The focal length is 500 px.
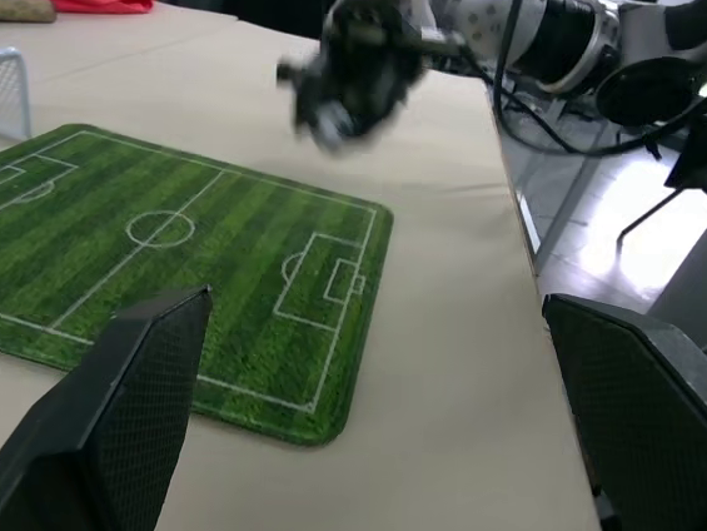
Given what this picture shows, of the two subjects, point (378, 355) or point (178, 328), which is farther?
point (378, 355)

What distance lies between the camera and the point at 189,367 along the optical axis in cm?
8.9

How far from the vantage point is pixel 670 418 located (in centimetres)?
6.6

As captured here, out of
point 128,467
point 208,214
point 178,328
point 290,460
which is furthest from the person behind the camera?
point 208,214

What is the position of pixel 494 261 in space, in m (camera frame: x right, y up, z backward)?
(0.086, 0.003, -0.301)

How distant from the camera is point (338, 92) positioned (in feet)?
0.91

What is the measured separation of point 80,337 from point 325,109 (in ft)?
0.56

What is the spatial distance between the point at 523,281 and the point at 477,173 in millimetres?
159

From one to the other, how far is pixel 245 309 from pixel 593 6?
302mm

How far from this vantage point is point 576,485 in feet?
0.57

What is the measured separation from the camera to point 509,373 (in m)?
0.22

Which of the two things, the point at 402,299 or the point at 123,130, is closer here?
the point at 402,299

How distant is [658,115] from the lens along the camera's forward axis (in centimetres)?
33.8

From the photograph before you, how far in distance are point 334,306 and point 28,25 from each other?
547mm

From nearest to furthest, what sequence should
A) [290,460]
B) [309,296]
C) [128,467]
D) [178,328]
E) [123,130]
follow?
[128,467]
[178,328]
[290,460]
[309,296]
[123,130]

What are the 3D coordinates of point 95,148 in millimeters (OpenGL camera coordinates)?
(-164, 75, -309)

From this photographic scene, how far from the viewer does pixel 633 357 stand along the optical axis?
0.243ft

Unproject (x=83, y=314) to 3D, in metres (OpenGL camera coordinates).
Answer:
(-0.106, -0.019, -0.189)

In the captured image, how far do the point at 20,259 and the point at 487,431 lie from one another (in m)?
0.21

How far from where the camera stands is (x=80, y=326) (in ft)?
0.60

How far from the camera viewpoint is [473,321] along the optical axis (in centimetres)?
24.4

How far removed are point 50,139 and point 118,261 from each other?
14.2cm

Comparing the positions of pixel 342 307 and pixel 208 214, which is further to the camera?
pixel 208 214
